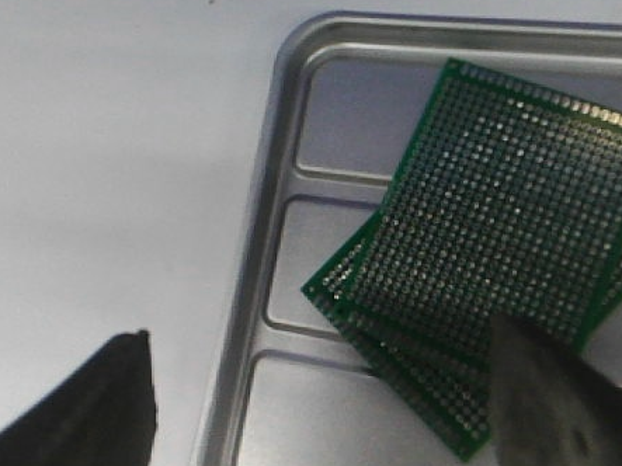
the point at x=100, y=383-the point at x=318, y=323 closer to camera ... the point at x=100, y=383
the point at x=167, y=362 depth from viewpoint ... 20.2cm
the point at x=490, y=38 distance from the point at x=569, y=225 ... 5.7cm
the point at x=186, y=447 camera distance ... 19.6cm
